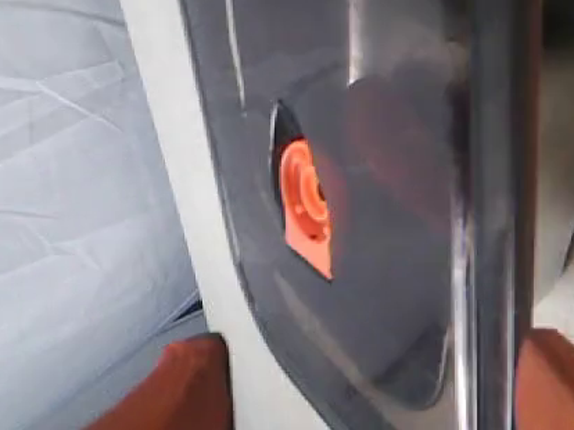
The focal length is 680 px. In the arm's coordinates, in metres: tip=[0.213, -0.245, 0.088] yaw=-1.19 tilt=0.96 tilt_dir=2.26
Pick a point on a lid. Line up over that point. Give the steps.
Lid: at (363, 39)
Going straight down, the gripper lands at: (517, 302)
Gap right in the image ~ -0.044 m
Gap up in the image ~ 0.043 m
Image right, in the arm's axes = (cos(yaw), sin(yaw)) = (cos(-1.19), sin(-1.19)) = (0.372, -0.928)
Image up, in the arm's axes = (-sin(yaw), cos(yaw)) = (0.928, 0.372)
Move = gap right * image right + gap up * image up = -0.044 * (0.372, -0.928) + 0.043 * (0.928, 0.372) = (0.024, 0.057) m
Goal = tip + move = (0.213, -0.245) + (0.024, 0.057) = (0.237, -0.188) m
Length of the move = sqrt(0.024**2 + 0.057**2) = 0.062 m
Lined up to begin with (within 0.02 m)? 0.062 >= 0.02, so no
